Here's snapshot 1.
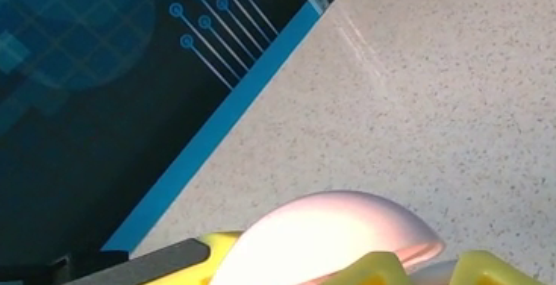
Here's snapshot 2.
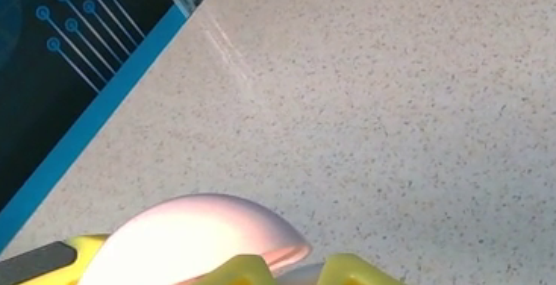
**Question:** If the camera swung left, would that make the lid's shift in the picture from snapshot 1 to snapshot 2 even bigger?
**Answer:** No.

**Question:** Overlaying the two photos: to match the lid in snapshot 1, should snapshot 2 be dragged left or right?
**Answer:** Right.

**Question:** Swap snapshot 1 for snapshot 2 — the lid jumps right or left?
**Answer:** Left.

